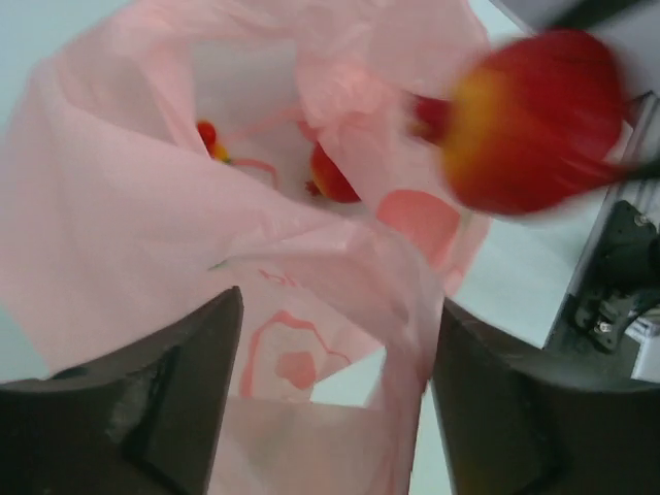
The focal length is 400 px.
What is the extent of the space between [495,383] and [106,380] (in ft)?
0.234

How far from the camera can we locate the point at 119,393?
0.064m

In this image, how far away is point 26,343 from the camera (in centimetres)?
30.9

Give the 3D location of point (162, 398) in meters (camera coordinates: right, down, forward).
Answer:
(-0.034, 0.029, 0.079)

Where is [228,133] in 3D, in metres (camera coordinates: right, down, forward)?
(-0.103, -0.115, 0.393)

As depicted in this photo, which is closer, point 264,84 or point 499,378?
point 499,378

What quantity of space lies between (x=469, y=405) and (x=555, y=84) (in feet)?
0.359

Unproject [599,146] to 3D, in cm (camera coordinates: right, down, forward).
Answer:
(8.9, -3.5, 13.3)

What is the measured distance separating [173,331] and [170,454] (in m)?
0.029

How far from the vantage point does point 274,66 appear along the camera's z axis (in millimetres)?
423

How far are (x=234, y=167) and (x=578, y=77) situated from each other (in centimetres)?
31.1

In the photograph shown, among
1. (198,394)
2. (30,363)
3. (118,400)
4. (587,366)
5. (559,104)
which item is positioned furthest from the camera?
(587,366)

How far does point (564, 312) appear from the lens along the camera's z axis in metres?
0.464

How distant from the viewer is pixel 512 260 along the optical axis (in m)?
0.460

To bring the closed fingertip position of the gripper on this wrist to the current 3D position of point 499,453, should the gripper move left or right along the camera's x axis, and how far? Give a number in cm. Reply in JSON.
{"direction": "right", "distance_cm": 3.4}

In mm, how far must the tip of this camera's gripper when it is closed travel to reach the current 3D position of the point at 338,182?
232

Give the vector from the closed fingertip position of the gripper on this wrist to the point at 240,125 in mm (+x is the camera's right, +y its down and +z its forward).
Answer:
(-90, -142, 249)

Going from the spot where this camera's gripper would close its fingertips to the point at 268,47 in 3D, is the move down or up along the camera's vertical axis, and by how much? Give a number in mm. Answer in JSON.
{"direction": "up", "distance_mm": 233}

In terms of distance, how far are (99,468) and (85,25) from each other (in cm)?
44.2

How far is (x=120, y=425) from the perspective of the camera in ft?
0.209

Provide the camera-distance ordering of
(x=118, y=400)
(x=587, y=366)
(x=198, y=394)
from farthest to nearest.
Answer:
(x=587, y=366) > (x=198, y=394) > (x=118, y=400)

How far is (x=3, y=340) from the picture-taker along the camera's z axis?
0.306 m

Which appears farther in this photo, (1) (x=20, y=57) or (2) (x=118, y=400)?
(1) (x=20, y=57)

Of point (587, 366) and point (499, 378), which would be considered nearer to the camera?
point (499, 378)

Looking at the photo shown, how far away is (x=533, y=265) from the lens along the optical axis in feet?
1.533

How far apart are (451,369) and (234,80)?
38.6cm

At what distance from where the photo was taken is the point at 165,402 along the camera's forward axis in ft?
0.265
